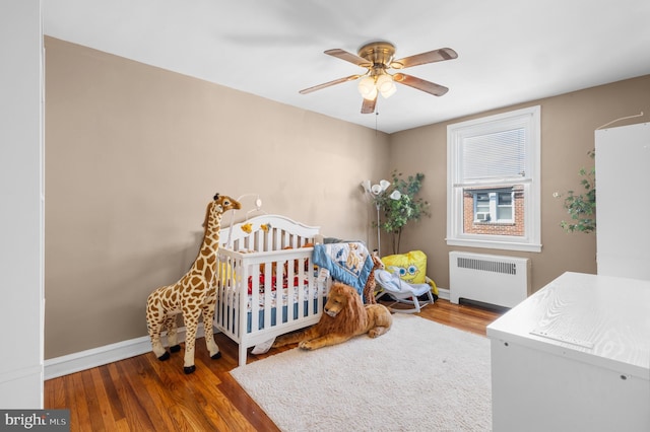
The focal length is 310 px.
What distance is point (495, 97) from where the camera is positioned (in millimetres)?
3221

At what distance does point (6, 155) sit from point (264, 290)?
1.90 metres

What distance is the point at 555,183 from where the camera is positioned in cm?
321

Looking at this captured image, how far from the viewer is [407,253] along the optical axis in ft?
14.4

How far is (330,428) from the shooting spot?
1646 mm

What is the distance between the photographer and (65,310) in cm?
220

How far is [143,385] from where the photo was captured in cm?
203

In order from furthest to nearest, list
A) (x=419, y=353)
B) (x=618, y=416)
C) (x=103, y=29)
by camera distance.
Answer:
1. (x=419, y=353)
2. (x=103, y=29)
3. (x=618, y=416)

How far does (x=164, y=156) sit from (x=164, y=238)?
70 centimetres

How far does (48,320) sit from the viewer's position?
84.0 inches

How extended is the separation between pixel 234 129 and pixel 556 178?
3.35 meters

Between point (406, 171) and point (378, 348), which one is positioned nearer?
point (378, 348)

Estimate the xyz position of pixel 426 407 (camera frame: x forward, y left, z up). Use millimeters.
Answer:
(1814, -598, -1133)

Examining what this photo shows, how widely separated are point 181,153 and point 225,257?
39.4 inches

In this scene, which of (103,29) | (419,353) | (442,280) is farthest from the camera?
(442,280)

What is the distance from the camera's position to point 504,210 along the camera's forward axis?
369cm

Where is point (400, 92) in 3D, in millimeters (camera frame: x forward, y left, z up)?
(3066, -757, 1235)

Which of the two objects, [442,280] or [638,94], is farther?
[442,280]

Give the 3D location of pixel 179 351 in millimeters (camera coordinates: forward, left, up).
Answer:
(2508, 1193, -1109)

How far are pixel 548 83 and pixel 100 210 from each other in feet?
13.2

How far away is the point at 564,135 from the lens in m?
3.14

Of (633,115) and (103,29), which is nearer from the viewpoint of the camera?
(103,29)

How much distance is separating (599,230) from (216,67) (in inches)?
133
